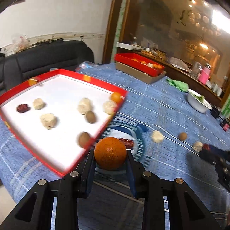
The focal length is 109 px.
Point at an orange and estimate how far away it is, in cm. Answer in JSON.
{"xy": [110, 153], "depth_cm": 9.9}
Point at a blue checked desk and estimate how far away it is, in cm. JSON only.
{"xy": [169, 109], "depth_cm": 31.5}
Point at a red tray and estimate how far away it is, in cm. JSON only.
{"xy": [16, 136], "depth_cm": 12.6}
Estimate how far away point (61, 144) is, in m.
0.164
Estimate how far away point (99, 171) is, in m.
0.152
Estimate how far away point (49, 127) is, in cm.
17.2
